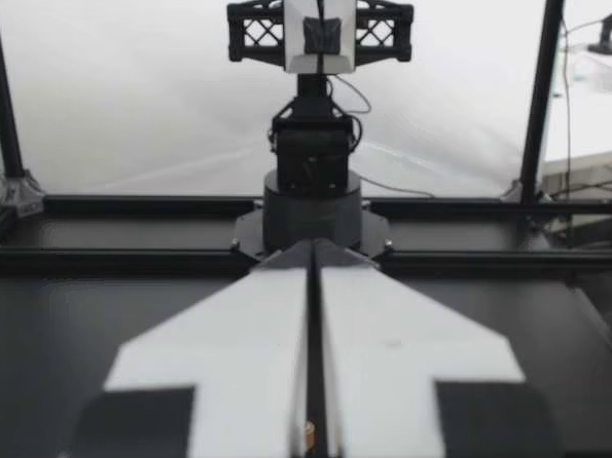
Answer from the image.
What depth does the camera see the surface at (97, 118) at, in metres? 0.933 metres
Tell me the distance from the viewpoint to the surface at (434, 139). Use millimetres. 950 millimetres
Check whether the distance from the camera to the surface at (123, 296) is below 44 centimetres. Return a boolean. false
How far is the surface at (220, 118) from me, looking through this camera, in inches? 36.9 inches
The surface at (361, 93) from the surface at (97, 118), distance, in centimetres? 37.4 centimetres
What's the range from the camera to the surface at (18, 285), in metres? 0.761 metres
